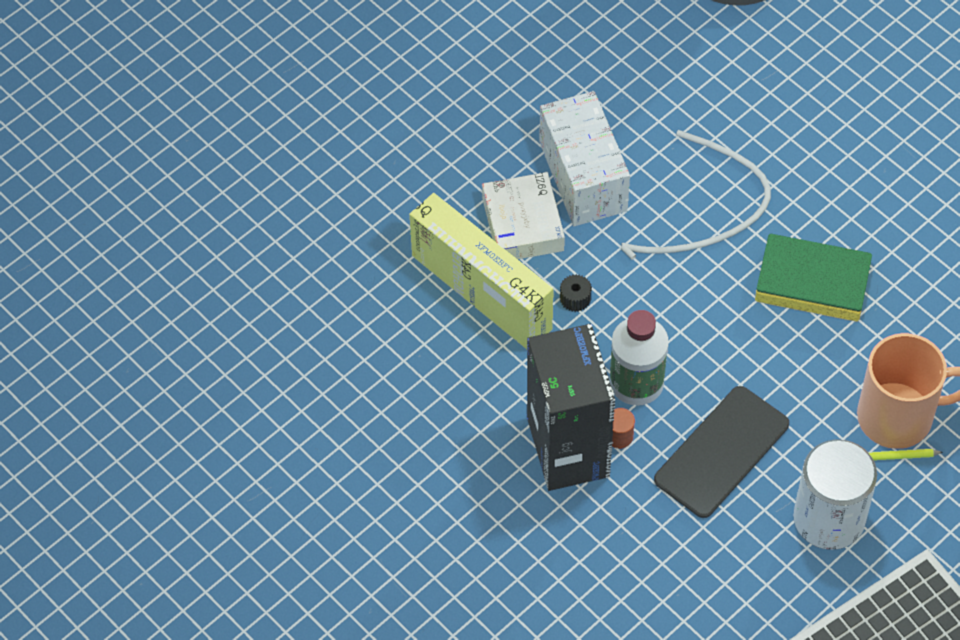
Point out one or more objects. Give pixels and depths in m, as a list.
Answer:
- box (569, 406): 2.549 m
- gear (575, 293): 2.787 m

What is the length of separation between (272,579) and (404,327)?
32.5 cm

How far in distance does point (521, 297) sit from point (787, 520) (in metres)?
0.361

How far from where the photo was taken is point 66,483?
270.5 cm

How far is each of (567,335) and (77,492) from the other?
545mm

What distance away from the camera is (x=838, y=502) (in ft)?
8.406

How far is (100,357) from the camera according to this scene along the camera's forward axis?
278.1cm

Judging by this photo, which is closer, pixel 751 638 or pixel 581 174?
pixel 751 638

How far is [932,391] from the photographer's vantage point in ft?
8.880

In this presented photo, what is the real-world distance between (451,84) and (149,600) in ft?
2.333

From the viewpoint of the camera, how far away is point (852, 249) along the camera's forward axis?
9.208 feet

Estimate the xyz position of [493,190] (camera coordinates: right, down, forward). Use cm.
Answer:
(1.5, -14.3, 284.9)

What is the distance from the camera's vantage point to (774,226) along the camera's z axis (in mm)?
2855

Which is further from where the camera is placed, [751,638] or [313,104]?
[313,104]

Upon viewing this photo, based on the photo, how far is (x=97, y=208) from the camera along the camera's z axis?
113.32 inches

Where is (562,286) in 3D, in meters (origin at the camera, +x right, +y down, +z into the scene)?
(0.089, -0.036, 2.791)

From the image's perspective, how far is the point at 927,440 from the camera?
271.8cm
